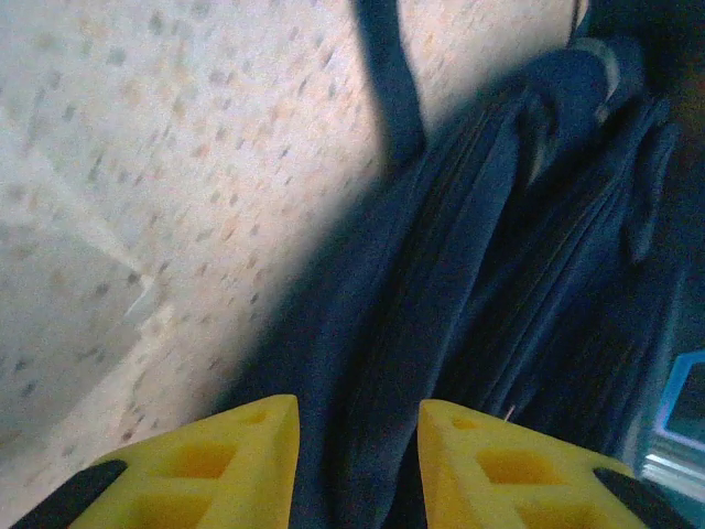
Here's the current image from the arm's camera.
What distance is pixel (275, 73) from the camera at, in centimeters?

The camera is 11.2 centimeters from pixel (275, 73).

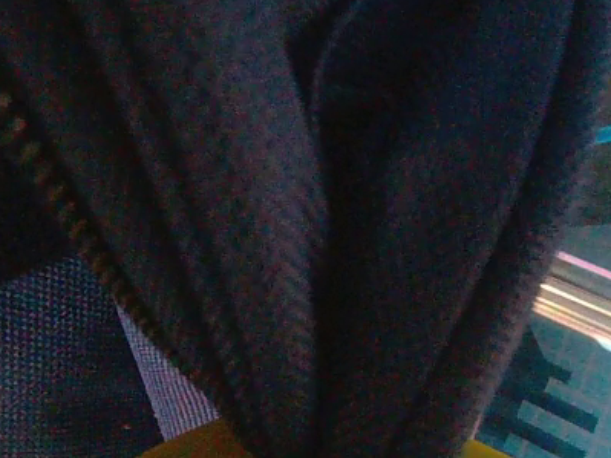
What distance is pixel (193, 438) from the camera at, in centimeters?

The camera is 7.7 centimeters from pixel (193, 438).

